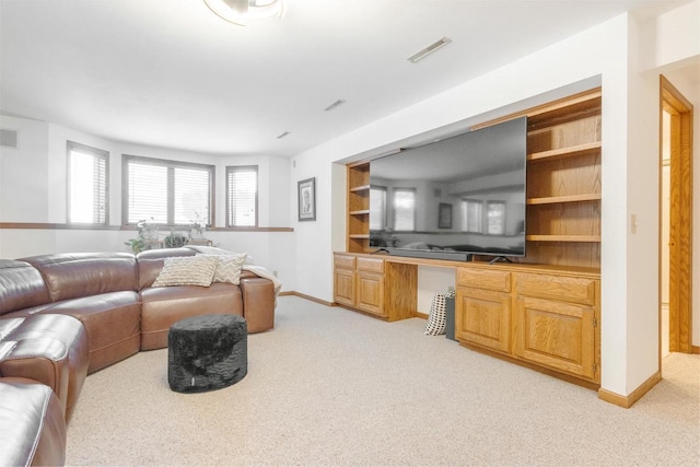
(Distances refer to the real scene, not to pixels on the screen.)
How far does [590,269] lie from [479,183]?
3.52 feet

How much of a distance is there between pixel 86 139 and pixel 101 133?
0.70 ft

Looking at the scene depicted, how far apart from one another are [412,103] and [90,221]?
478cm

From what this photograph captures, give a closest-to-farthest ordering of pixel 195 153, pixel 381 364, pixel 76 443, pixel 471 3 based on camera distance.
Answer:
pixel 76 443 < pixel 471 3 < pixel 381 364 < pixel 195 153

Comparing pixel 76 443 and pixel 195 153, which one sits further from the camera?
pixel 195 153

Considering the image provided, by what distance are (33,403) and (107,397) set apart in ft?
4.23

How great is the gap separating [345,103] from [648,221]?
2777 mm

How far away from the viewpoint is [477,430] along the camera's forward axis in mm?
1812

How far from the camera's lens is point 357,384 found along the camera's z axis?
2.37 metres

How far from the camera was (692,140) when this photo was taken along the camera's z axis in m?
2.97

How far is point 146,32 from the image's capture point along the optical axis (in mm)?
2336

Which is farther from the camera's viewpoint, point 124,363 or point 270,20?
point 124,363

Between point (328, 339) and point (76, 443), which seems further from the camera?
point (328, 339)

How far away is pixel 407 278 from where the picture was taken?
4.30 m

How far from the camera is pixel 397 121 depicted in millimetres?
3871

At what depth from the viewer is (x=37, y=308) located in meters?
2.62

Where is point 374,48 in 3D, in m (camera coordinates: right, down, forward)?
(0.18, -1.38, 2.56)

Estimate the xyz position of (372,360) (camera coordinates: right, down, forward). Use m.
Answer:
(0.19, 1.05, 2.84)

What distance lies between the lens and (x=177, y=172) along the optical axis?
5879 mm

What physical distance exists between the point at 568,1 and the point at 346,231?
367cm

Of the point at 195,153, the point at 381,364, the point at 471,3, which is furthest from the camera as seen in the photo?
the point at 195,153

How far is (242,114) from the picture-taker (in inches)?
157

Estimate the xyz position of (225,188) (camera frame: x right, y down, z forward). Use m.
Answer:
(-2.24, -0.81, 6.18)
